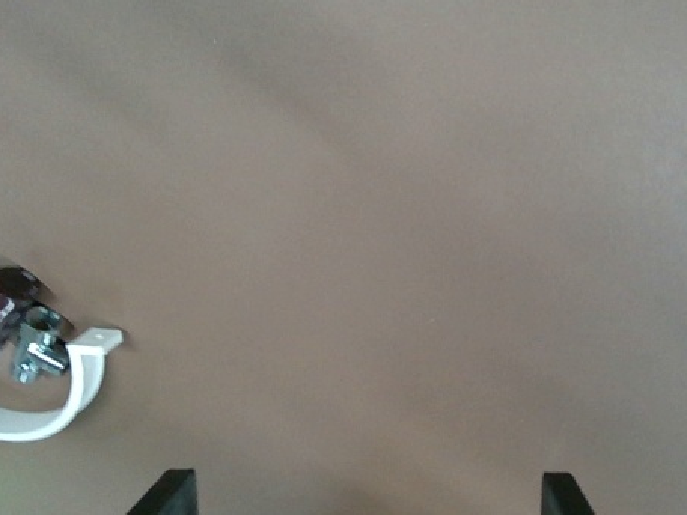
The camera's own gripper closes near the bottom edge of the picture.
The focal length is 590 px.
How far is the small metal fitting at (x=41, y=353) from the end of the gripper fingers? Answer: 13.3 inches.
